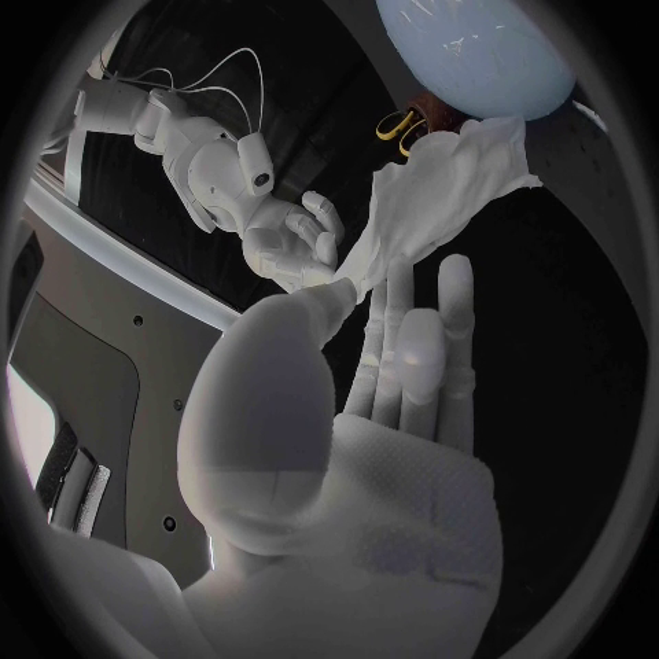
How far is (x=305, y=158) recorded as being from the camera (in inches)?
35.12

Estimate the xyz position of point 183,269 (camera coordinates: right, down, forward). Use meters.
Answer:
(-1.288, -0.418, 1.282)

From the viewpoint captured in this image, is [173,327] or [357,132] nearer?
[357,132]

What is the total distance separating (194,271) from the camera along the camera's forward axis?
52.30 inches

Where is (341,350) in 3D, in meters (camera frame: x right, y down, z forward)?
(0.039, 0.069, 0.761)

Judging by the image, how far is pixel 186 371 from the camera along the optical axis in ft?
3.751

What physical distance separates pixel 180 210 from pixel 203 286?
2.272 ft

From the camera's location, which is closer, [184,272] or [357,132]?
[357,132]

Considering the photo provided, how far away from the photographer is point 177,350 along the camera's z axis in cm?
113.6

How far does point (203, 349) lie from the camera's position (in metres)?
1.352

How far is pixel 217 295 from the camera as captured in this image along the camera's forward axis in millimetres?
1635

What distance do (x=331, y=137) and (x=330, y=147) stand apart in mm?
47

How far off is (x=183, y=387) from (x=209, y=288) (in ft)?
2.635

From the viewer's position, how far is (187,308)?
132.1 centimetres

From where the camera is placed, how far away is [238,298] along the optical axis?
1713mm

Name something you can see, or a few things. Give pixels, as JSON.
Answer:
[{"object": "balloon", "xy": [472, 47]}, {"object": "mask", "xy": [442, 190]}]

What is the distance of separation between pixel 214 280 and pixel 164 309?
50.4 cm
